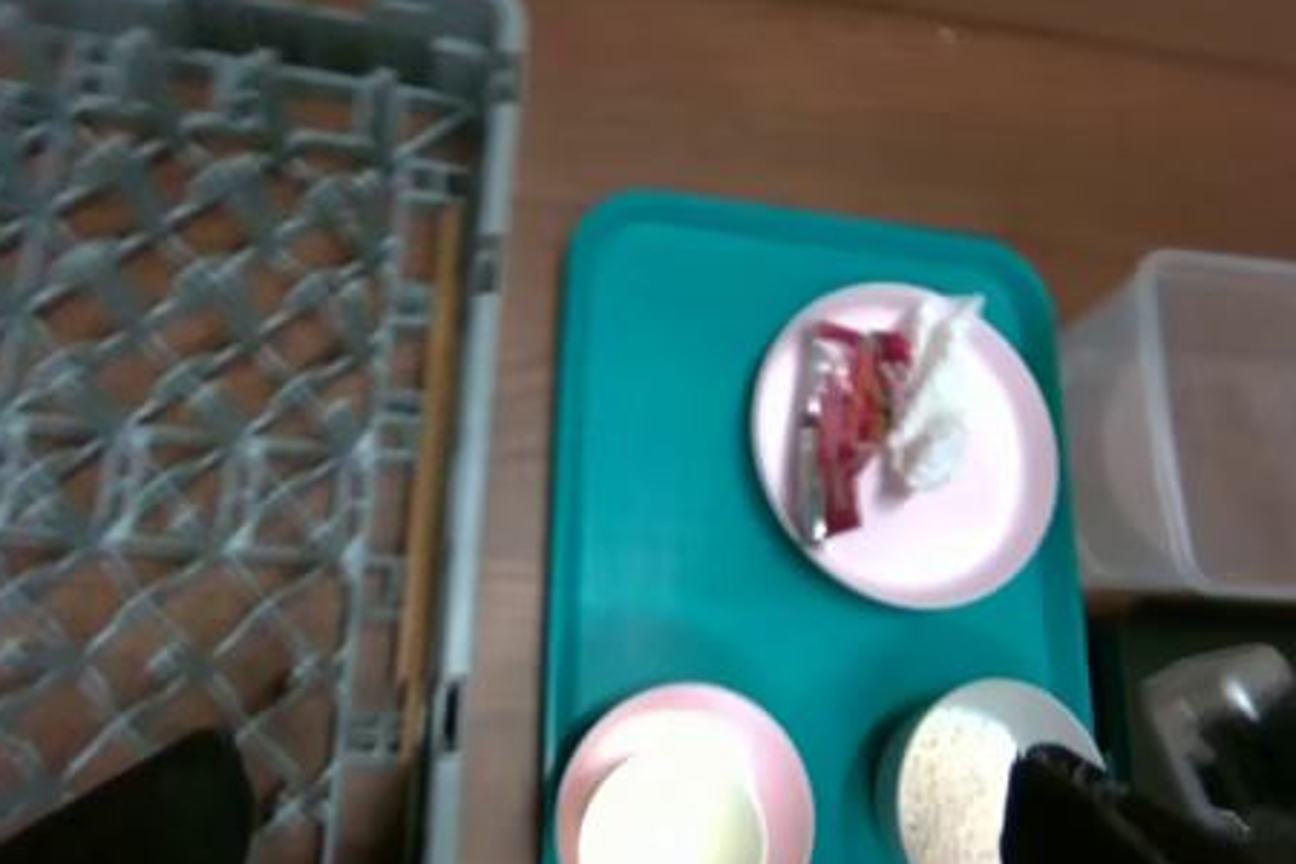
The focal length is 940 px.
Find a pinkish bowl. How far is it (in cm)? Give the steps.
Pixel: (681, 715)
Edges: (557, 823), (813, 823)
Size in the image = 813 - 557 = 256 px
Actual size ≈ 11.8 cm
Distance from the camera = focal length · actual size / size in the image = 940 · 11.8 / 256 = 43.3 cm
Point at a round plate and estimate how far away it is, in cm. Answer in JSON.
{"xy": [946, 542], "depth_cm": 52.2}
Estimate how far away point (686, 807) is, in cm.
44.3
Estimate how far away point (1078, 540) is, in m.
0.547
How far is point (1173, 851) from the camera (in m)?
0.070
